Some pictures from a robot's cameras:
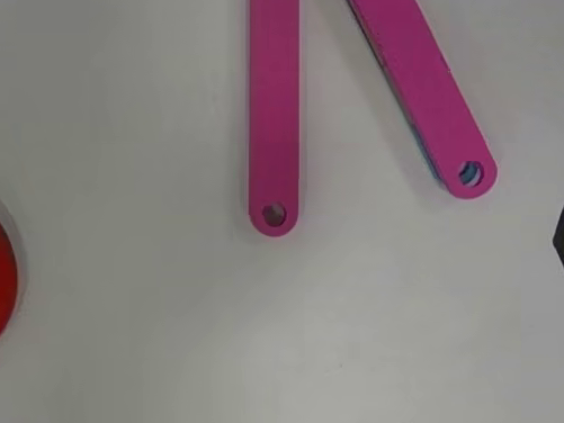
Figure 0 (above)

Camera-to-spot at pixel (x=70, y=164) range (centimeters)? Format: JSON {"answer_cm": 26.7}
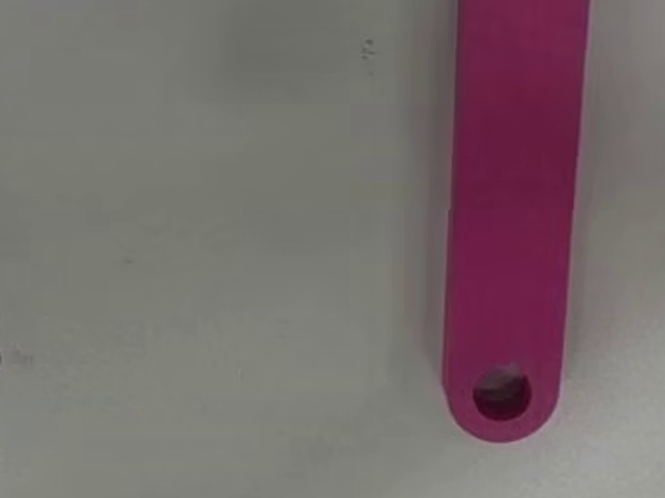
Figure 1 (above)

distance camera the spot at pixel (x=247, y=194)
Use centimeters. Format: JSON {"answer_cm": 16.7}
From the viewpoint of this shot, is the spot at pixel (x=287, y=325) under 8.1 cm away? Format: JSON {"answer": false}
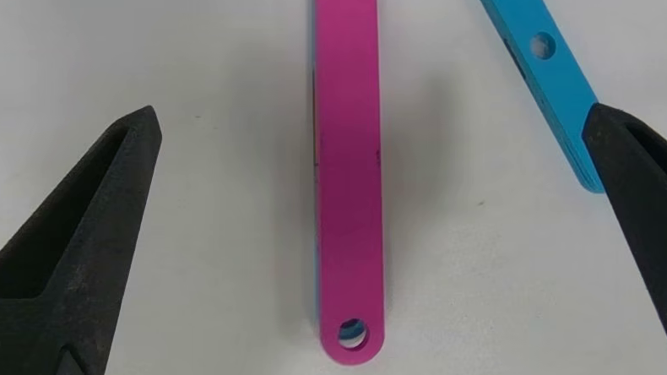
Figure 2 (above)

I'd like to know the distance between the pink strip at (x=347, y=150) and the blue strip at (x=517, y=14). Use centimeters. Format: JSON {"answer_cm": 7.9}
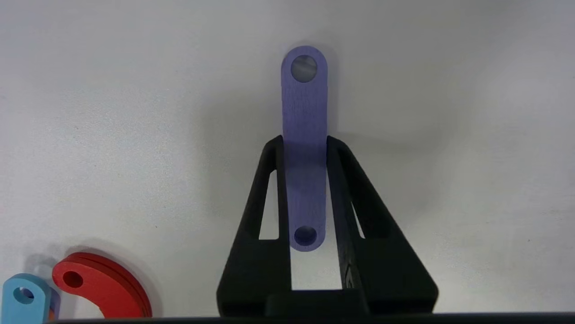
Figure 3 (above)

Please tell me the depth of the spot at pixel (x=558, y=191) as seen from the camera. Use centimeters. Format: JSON {"answer_cm": 12.2}
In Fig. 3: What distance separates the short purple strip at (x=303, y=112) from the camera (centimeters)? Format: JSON {"answer_cm": 10.7}
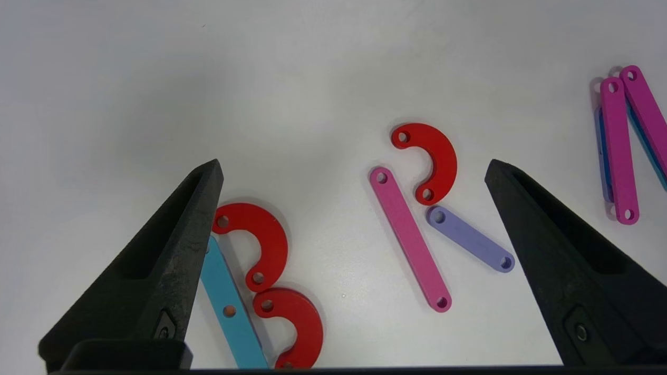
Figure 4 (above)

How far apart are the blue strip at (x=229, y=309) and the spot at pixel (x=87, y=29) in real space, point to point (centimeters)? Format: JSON {"answer_cm": 23.5}
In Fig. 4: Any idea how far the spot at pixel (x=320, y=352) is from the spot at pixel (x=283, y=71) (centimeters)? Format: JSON {"answer_cm": 22.5}
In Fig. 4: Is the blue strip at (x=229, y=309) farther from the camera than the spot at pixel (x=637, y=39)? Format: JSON {"answer": false}
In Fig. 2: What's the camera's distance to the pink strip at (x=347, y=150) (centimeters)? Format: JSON {"answer_cm": 17.0}
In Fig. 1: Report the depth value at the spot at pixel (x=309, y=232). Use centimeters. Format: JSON {"answer_cm": 16.9}
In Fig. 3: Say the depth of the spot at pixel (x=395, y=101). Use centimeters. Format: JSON {"answer_cm": 11.4}
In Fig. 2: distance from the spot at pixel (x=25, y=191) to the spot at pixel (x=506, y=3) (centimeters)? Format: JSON {"answer_cm": 16.6}
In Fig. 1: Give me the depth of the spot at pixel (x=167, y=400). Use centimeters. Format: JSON {"answer_cm": 17.5}
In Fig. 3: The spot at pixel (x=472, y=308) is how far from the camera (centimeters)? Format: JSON {"answer_cm": 14.1}
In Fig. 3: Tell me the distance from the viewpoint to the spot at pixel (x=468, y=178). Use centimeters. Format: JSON {"answer_cm": 12.2}
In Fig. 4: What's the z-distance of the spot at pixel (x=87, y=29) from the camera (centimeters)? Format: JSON {"answer_cm": 24.9}
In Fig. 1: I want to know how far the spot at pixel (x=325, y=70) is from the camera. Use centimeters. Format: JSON {"answer_cm": 16.3}
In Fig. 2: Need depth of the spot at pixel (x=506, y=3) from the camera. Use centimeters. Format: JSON {"answer_cm": 18.6}
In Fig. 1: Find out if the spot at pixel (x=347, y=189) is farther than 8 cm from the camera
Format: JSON {"answer": true}
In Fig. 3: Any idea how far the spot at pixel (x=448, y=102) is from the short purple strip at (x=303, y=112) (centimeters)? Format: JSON {"answer_cm": 5.8}
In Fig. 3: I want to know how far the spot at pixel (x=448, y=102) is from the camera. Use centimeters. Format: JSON {"answer_cm": 11.4}
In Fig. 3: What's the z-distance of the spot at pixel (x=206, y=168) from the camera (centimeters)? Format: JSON {"answer_cm": 12.5}
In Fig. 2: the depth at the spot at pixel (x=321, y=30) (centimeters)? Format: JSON {"answer_cm": 17.2}
